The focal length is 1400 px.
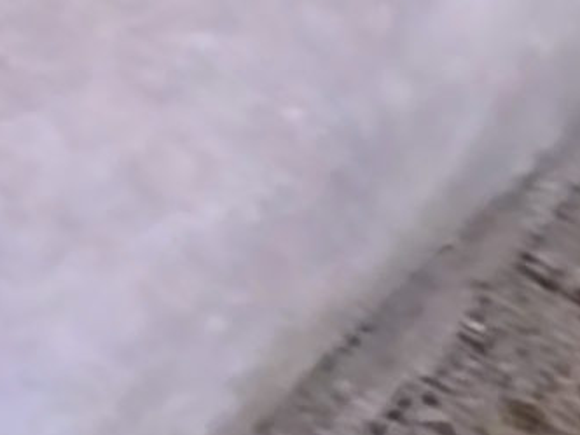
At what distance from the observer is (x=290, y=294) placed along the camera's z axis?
30.68 inches

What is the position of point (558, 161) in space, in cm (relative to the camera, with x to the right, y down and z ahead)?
(19.4, -4.1, 100.4)

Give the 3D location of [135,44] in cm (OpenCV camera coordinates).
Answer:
(-6.6, -7.5, 63.2)

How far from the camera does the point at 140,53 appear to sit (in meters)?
0.64

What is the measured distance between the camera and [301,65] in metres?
0.74

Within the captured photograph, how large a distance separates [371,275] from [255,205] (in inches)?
5.41

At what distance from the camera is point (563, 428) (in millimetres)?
804

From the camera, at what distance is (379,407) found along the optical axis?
825 millimetres

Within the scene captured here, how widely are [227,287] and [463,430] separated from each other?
184 millimetres

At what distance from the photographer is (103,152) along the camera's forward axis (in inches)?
25.01

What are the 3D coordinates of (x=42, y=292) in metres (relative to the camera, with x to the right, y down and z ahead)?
(-0.106, 0.033, 0.634)

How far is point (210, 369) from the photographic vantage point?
741 millimetres

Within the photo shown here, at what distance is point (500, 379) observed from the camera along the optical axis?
0.85 metres

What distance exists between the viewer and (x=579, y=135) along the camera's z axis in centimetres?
102.9
